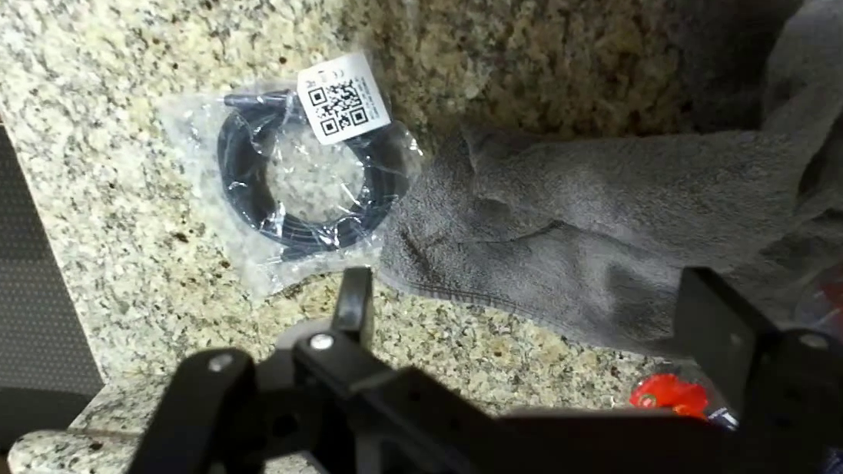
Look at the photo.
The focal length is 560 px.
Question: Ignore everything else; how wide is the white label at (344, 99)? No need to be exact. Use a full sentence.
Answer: To grasp the white label at (344, 99), the gripper must open about 5 cm.

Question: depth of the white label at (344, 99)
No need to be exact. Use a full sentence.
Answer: Along the camera's viewing axis, the white label at (344, 99) is 37 cm out.

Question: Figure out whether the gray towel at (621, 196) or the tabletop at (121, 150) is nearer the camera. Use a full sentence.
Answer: Of the tabletop at (121, 150) and the gray towel at (621, 196), the shallower in depth is the gray towel.

